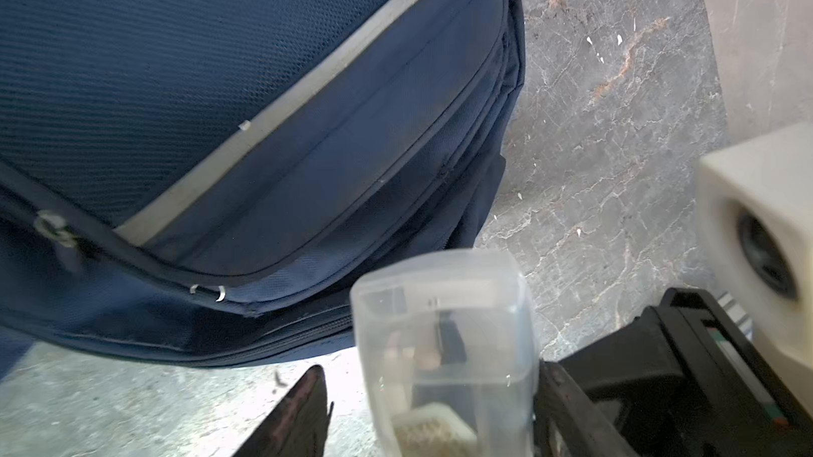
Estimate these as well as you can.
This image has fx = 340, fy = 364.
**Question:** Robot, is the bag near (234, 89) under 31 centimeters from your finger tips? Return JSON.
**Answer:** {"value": true}

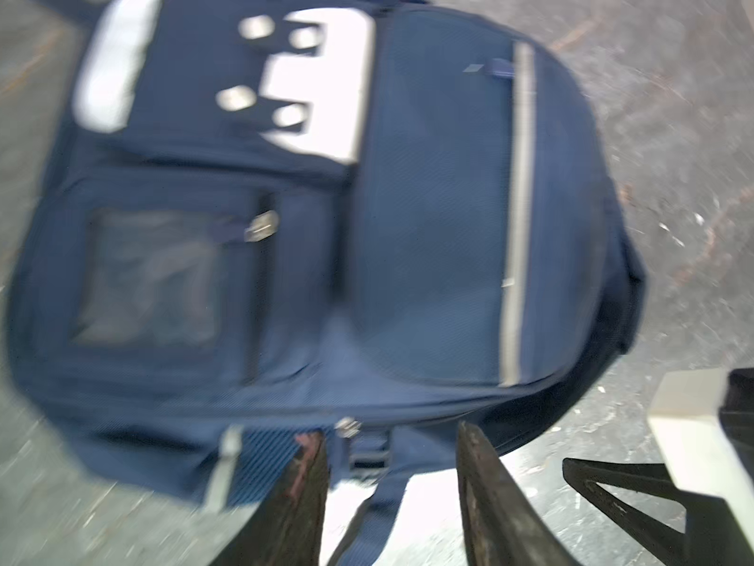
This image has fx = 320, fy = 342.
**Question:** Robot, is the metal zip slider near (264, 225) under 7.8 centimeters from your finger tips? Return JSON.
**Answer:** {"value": false}

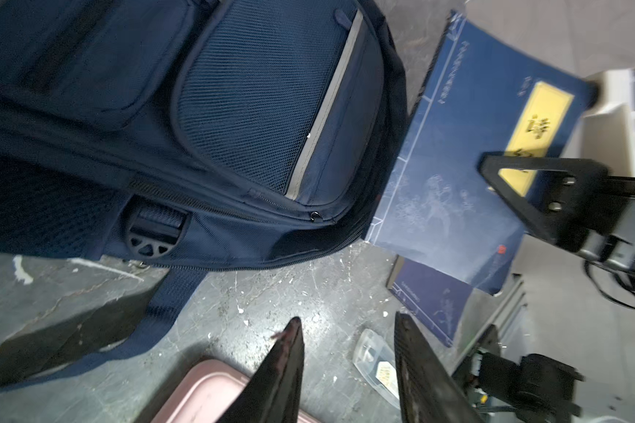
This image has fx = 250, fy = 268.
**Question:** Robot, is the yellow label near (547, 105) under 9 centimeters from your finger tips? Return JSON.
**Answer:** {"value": false}

